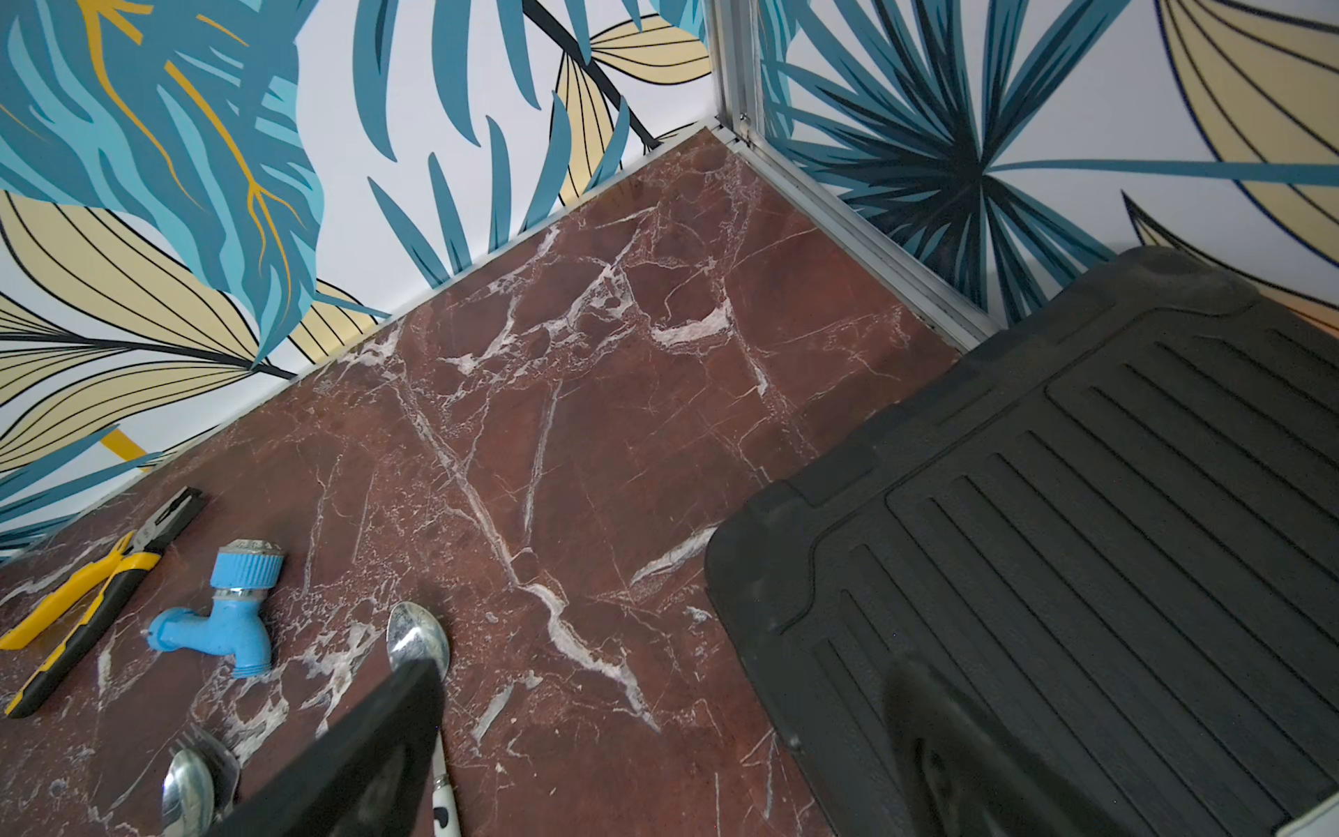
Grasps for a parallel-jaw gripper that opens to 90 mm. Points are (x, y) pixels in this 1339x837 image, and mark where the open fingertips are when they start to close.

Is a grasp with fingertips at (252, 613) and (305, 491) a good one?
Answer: No

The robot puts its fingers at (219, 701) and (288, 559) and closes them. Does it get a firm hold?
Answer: No

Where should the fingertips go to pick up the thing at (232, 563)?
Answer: [[209, 668], [278, 531]]

